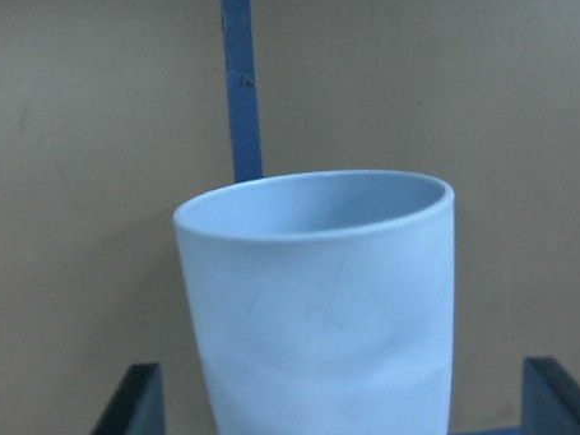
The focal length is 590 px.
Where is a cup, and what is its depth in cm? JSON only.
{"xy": [319, 273], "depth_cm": 15.4}
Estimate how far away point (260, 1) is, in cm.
21.3
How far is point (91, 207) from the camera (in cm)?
21.0
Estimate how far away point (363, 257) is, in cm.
15.7
